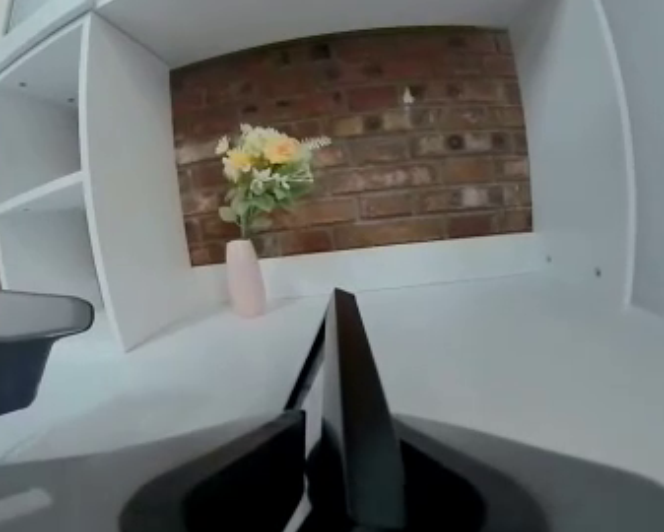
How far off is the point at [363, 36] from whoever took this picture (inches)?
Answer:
Roughly 21.0in
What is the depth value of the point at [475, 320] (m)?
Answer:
Roughly 0.347m
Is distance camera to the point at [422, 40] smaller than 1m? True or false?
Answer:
True
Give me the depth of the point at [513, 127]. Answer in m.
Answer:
Roughly 0.552m
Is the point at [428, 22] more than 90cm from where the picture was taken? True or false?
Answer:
False
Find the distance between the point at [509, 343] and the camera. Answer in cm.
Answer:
Roughly 27.7cm
